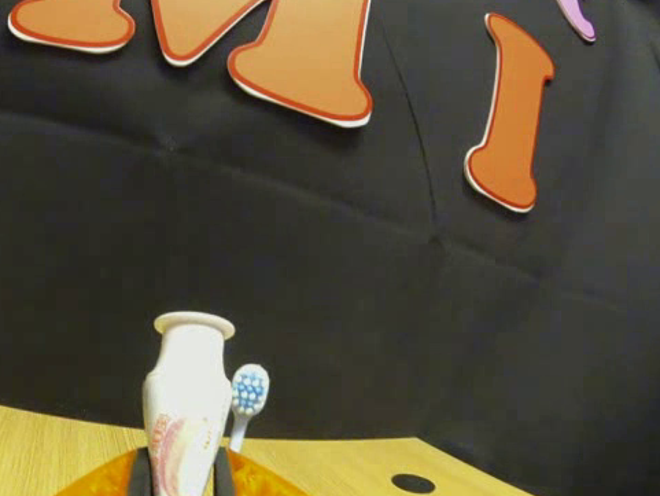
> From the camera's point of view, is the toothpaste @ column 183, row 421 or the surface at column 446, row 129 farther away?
the surface at column 446, row 129
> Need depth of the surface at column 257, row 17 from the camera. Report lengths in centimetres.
approx. 40.9 centimetres
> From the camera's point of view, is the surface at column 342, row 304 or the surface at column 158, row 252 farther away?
the surface at column 342, row 304
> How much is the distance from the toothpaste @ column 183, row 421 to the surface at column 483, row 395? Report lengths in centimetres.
approx. 64.5 centimetres
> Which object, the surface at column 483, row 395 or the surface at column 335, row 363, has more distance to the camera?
the surface at column 483, row 395
